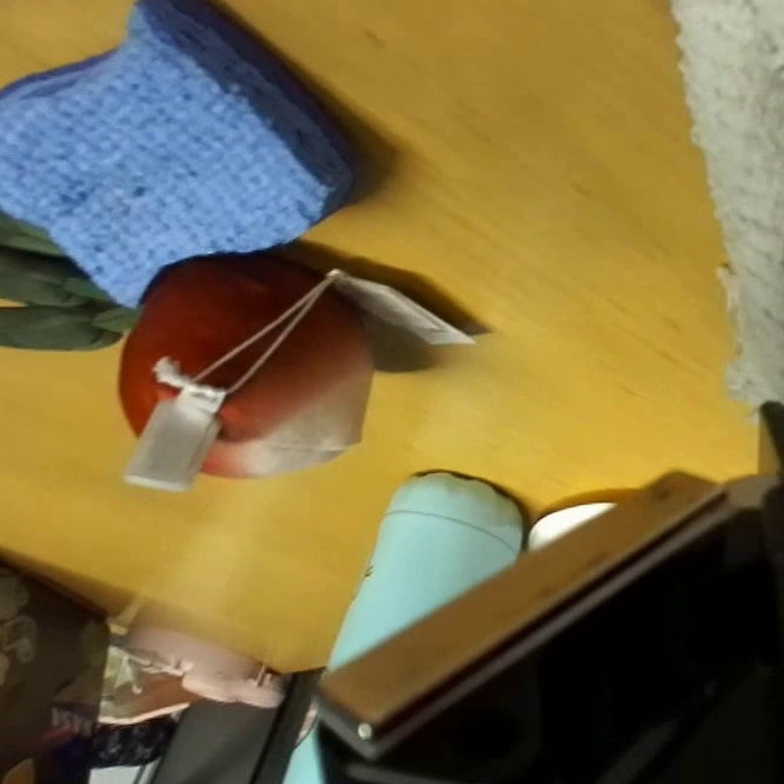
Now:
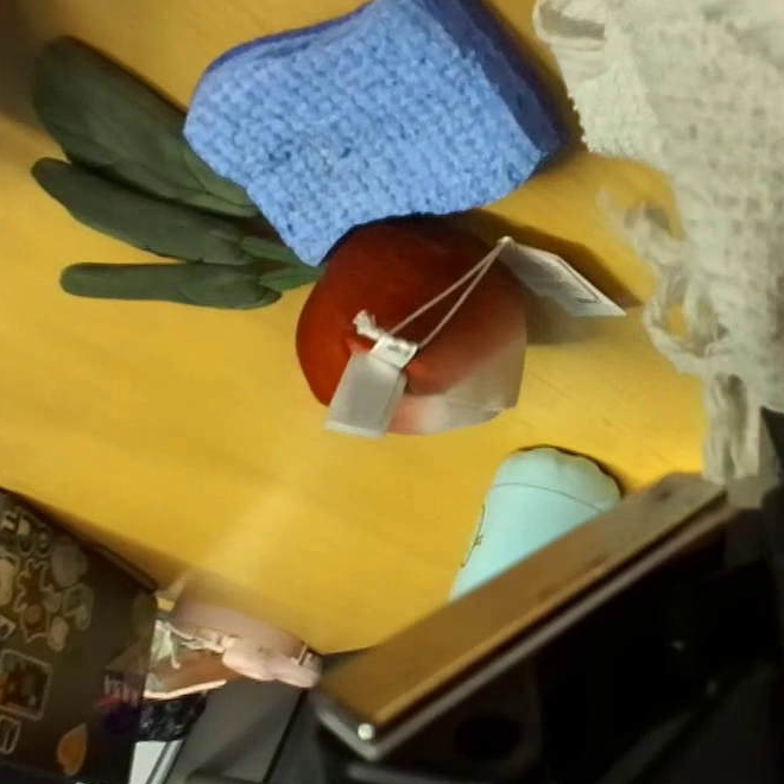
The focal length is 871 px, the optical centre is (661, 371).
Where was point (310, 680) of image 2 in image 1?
[272, 700]
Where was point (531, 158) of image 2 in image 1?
[317, 194]
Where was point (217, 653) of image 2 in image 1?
[177, 677]
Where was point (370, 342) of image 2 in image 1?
[175, 390]
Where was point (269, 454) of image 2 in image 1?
hidden
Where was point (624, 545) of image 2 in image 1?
on the gripper
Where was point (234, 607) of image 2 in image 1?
[187, 631]
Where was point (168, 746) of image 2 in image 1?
[143, 769]
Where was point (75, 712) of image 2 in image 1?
[18, 748]
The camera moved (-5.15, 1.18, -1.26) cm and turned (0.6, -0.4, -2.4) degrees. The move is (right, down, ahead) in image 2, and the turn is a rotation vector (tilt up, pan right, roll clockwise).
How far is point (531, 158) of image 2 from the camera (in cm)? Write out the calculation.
Match in image 1: (317, 194)
Lens distortion: small
Without the rotation = (317, 194) rotated by (-0.6, 0.4, 2.4) degrees = (332, 190)
Disparity in x = 332 - 531 = -199 px
Pixels from centre = 332 - 661 = -329 px
Depth = (focal length * move right - pixels from centre * move ahead) / disparity = (871 * (-5.15) - (-329) * (-1.26)) / (-199) = (-4485.65 - 414.54) / (-199) = -4900.19 / (-199) = 24.6 cm
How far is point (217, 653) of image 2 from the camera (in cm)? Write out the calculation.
Match in image 1: (177, 677)
Lens distortion: small
Without the rotation = (177, 677) rotated by (-0.6, 0.4, 2.4) degrees = (171, 666)
Disparity in x = 171 - 217 = -46 px
Pixels from centre = 171 - 661 = -490 px
Depth = (focal length * move right - pixels from centre * move ahead) / disparity = (871 * (-5.15) - (-490) * (-1.26)) / (-46) = (-4485.65 - 617.4) / (-46) = -5103.05 / (-46) = 110.9 cm
